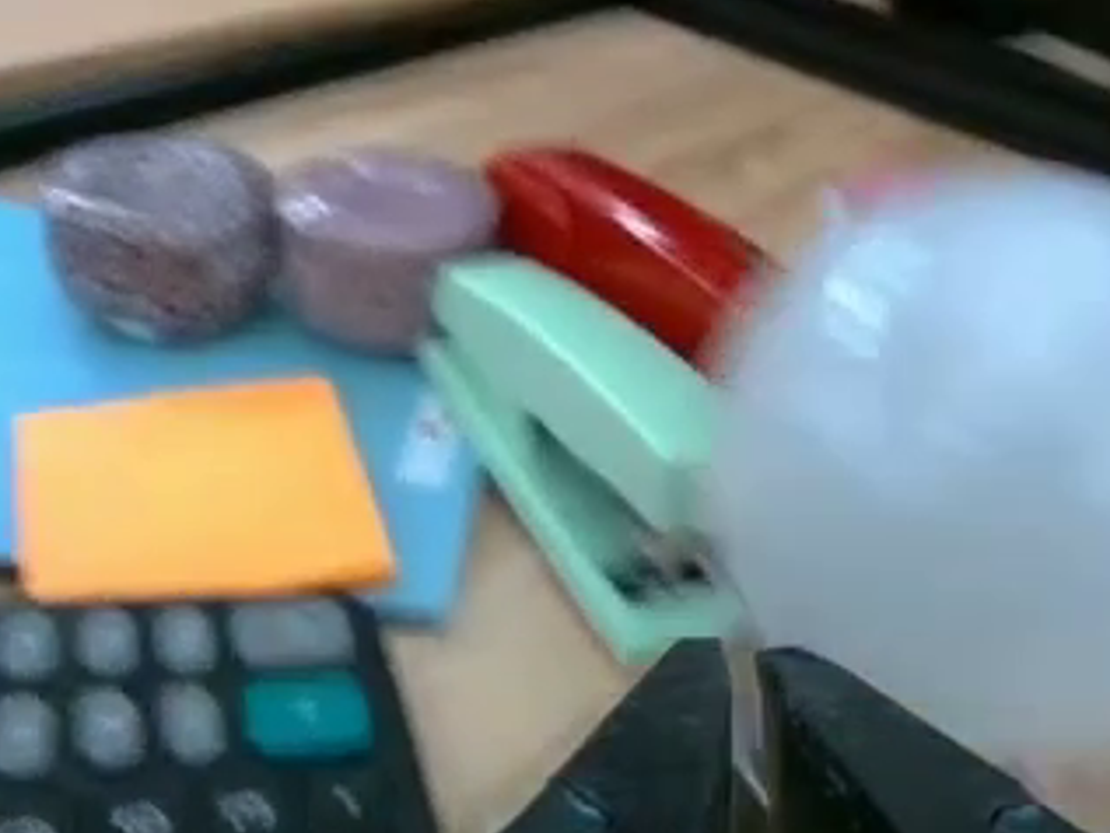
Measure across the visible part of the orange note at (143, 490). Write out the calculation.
Actual size ≈ 7.8 cm
Edges: (17, 495), (370, 483)
Size in the image = sqrt((370 - 17)^2 + (495 - 483)^2) = 353 px
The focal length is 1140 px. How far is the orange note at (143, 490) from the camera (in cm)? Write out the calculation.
Distance from the camera = focal length * actual size / size in the image = 1140 * 7.8 / 353 = 25.2 cm
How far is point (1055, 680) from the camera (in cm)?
13.2
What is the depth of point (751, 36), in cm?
58.4
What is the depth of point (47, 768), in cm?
18.6
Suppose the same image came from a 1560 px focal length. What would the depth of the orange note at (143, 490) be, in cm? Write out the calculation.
Distance from the camera = focal length * actual size / size in the image = 1560 * 7.8 / 353 = 34.5 cm
